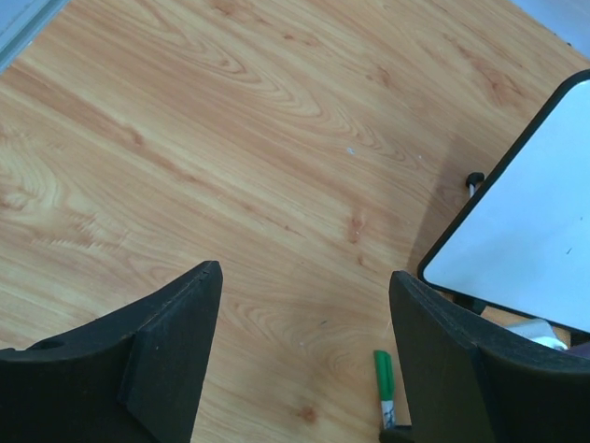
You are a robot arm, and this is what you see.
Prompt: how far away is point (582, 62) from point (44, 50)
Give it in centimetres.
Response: 66.9

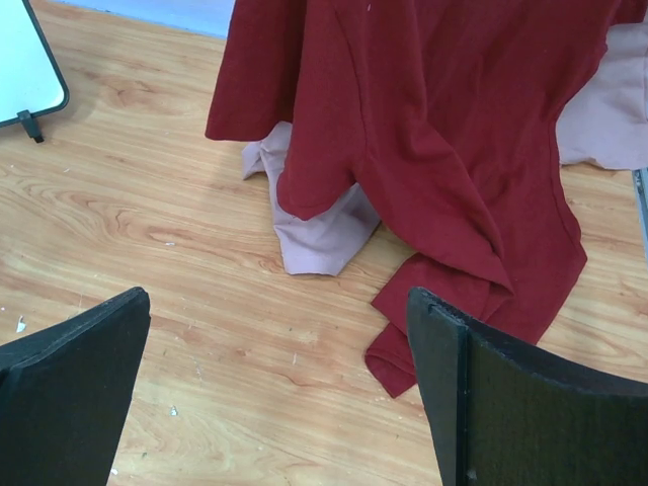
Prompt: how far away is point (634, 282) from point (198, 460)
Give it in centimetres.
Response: 49.1

